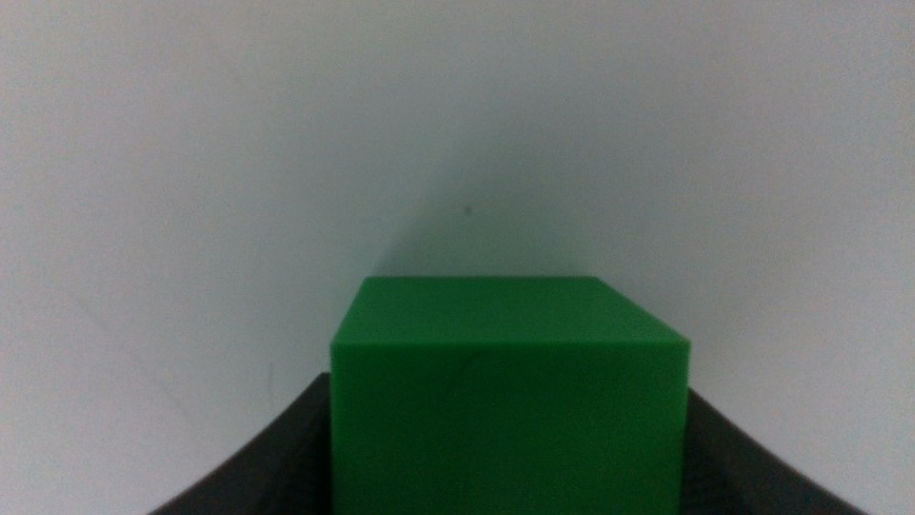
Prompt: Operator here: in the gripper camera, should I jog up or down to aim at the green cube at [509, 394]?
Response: Up.

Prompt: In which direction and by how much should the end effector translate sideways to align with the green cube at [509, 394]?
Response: 0.001 meters to the right.

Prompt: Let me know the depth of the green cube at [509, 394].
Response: Around 0.096 meters.

